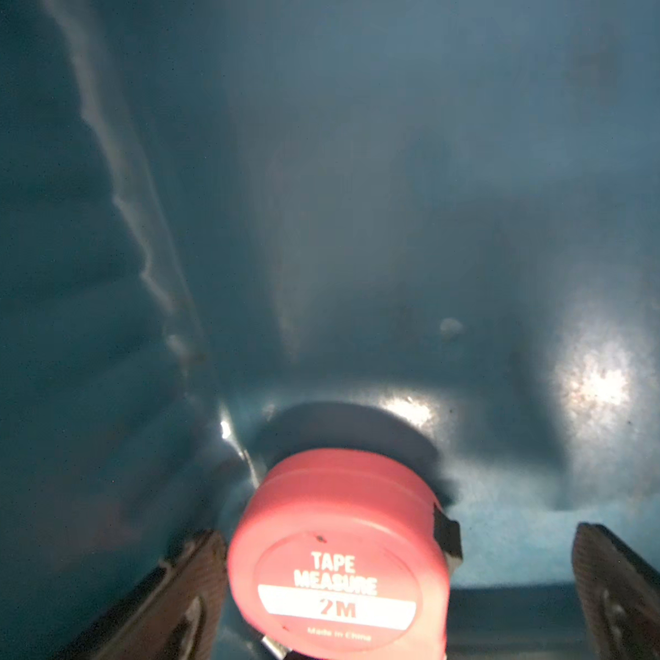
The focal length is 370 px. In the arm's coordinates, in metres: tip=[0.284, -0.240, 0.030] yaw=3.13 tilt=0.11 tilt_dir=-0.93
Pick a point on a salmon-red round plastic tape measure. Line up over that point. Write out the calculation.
Salmon-red round plastic tape measure: pixel (340, 565)
Spot straight below the gripper: (385, 540)
Error right in the picture ~ -0.010 m
Error up in the picture ~ 0.001 m
Picture right, in the arm's axes = (cos(yaw), sin(yaw)) = (cos(3.13), sin(3.13)) = (-1.000, 0.012)
Picture up, in the arm's axes = (-sin(yaw), cos(yaw)) = (-0.012, -1.000)
Move = error right * picture right + error up * picture up = -0.010 * (-1.000, 0.012) + 0.001 * (-0.012, -1.000) = (0.010, -0.001) m
Goal = tip + move = (0.284, -0.240) + (0.010, -0.001) = (0.294, -0.241) m
Length of the move = sqrt(0.010**2 + (-0.001)**2) = 0.010 m
Already lined up (within 0.02 m)? 0.010 < 0.02, so yes
